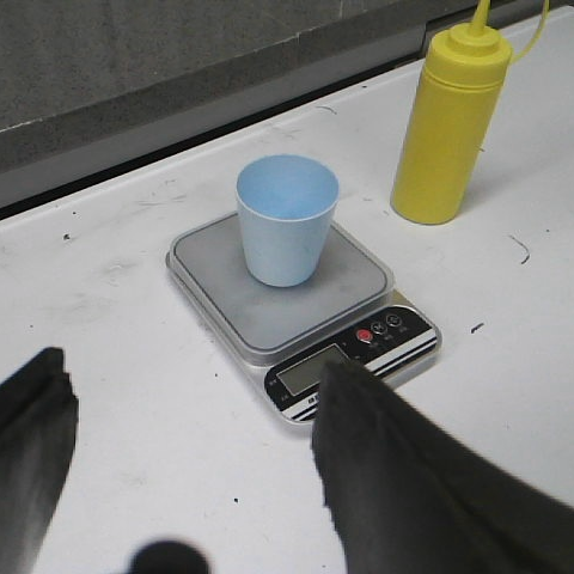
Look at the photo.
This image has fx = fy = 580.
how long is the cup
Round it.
Approx. 0.10 metres.

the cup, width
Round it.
Approx. 0.06 metres.

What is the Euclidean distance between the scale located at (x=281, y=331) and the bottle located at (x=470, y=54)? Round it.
Approx. 0.25 metres.

